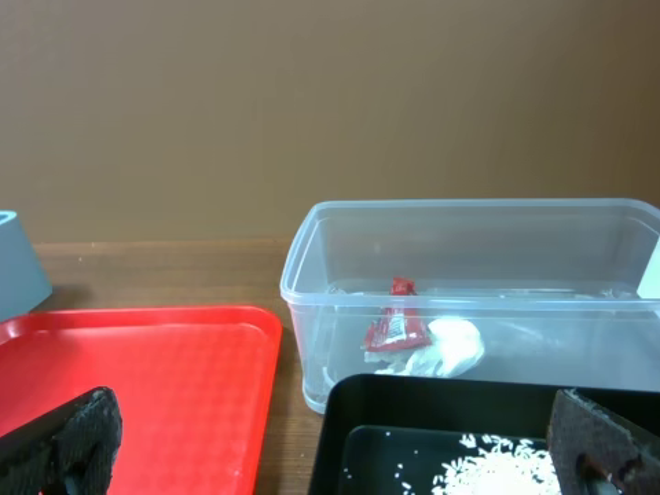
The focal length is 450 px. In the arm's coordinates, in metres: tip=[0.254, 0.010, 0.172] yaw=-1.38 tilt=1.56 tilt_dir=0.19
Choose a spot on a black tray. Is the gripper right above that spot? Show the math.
Black tray: at (428, 410)
Where the gripper would land: below the image
Gap right in the image: about 0.058 m
Gap up in the image: about 0.161 m
Image right, in the arm's axes = (cos(yaw), sin(yaw)) = (cos(-1.38), sin(-1.38)) = (0.190, -0.982)
Image up, in the arm's axes = (-sin(yaw), cos(yaw)) = (0.982, 0.190)
Move = gap right * image right + gap up * image up = 0.058 * (0.190, -0.982) + 0.161 * (0.982, 0.190) = (0.169, -0.026) m
Target = tip + move = (0.254, 0.010) + (0.169, -0.026) = (0.423, -0.016) m
Distance to move = sqrt(0.169^2 + (-0.026)^2) = 0.171 m
Lined up (within 0.02 m)? 0.171 >= 0.02, so no
